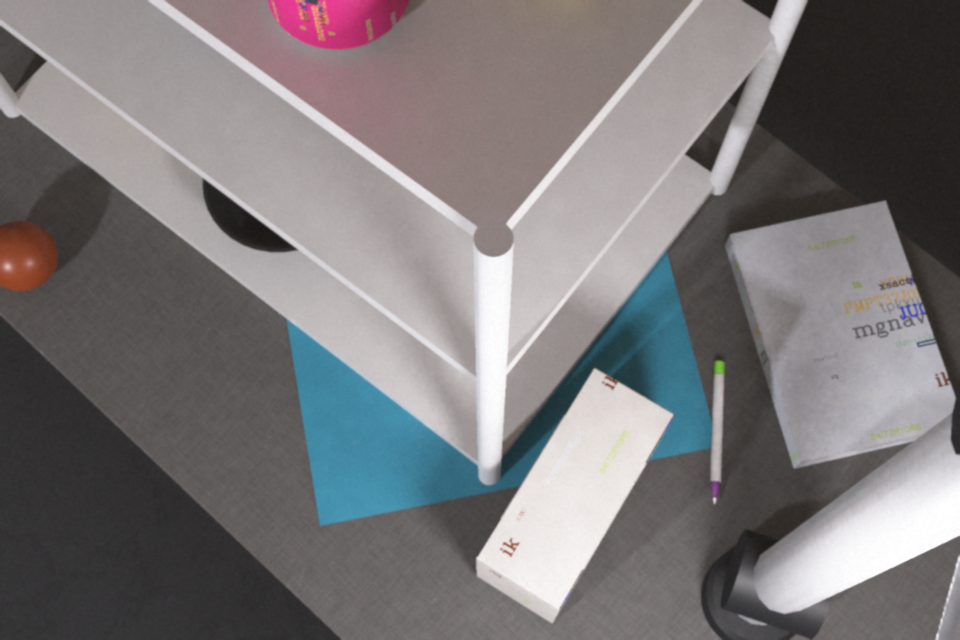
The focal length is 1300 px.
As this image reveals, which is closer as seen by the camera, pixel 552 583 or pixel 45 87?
pixel 552 583

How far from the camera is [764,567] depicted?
839mm

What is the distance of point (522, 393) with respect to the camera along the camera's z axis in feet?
3.366

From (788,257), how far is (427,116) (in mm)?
551

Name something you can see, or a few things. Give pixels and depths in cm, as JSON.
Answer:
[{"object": "pen", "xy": [717, 427], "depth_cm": 102.4}, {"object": "book", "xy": [840, 333], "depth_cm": 103.1}]

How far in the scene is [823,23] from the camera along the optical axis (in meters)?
1.911

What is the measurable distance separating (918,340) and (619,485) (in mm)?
290

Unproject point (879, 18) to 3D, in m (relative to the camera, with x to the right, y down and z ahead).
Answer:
(0.586, -0.443, 1.913)

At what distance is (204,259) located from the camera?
1079 mm

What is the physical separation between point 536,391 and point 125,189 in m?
0.381

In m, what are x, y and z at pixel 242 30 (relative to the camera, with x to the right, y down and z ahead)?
(-0.107, -0.131, 0.588)

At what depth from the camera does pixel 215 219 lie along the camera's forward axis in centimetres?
103.3

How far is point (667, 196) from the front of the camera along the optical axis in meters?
1.079

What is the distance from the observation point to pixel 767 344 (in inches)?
40.48

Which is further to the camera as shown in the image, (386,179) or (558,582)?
(558,582)

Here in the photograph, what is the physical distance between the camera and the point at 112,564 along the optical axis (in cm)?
166.5

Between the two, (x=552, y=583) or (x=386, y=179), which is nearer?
(x=386, y=179)

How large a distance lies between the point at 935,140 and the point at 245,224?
1165 mm
